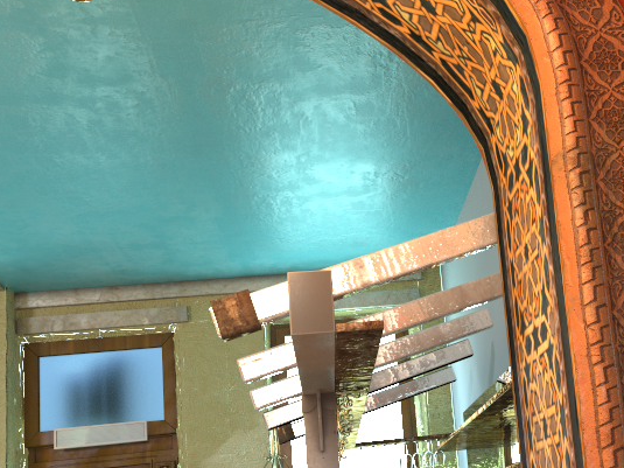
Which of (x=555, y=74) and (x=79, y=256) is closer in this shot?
(x=555, y=74)

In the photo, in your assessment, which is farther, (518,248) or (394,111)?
(394,111)

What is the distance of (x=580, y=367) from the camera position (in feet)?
10.0

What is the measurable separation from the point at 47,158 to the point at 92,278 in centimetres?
329

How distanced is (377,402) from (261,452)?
2117mm

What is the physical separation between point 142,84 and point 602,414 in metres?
4.41

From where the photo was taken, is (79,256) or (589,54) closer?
(589,54)

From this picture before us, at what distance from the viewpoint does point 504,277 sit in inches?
168

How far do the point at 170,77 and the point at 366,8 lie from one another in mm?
2319

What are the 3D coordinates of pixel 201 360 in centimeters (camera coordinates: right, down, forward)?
(-113, 136, 1098)

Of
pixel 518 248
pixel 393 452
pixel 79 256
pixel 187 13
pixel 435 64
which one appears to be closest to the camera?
pixel 518 248

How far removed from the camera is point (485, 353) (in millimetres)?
8378

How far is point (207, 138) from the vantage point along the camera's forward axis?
748 centimetres

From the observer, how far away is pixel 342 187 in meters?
8.60

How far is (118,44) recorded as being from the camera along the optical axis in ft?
20.1

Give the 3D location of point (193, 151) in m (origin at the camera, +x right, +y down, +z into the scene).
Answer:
(-0.85, -0.60, 7.70)

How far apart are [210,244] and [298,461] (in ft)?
8.51

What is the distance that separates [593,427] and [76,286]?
875 centimetres

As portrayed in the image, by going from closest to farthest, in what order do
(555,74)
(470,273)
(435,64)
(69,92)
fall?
(555,74), (435,64), (69,92), (470,273)

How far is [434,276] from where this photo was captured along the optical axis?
11.2m

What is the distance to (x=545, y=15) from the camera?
3349mm

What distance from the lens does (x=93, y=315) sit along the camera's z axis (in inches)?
437

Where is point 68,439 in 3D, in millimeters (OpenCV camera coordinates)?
(-2432, 2140, 10831)
